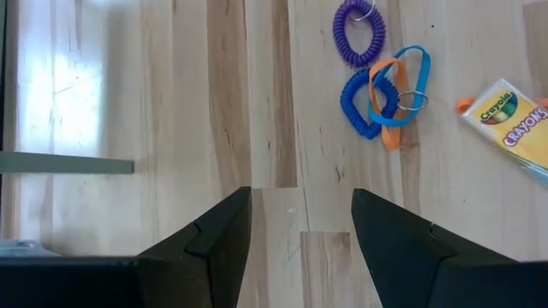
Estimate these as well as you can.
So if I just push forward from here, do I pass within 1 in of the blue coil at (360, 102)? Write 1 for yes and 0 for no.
0
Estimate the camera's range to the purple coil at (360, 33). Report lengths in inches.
9.6
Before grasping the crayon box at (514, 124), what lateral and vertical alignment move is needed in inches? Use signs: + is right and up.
[6.2, 0.4]
